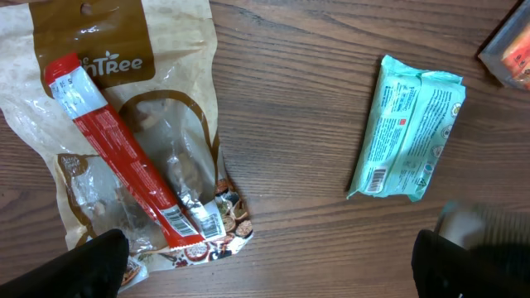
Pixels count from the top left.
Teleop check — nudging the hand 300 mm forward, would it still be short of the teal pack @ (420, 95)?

no

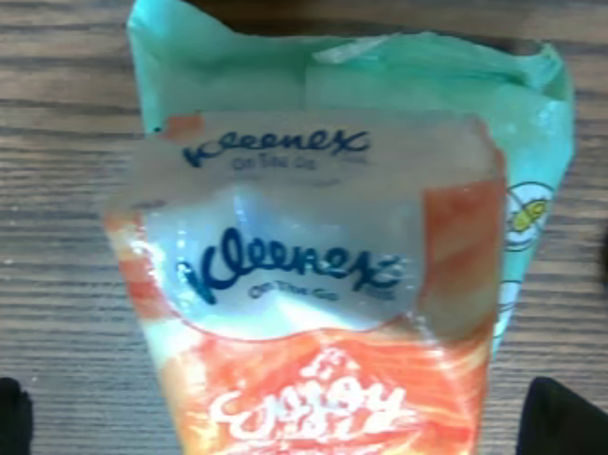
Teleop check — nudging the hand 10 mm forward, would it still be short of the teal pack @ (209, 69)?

yes

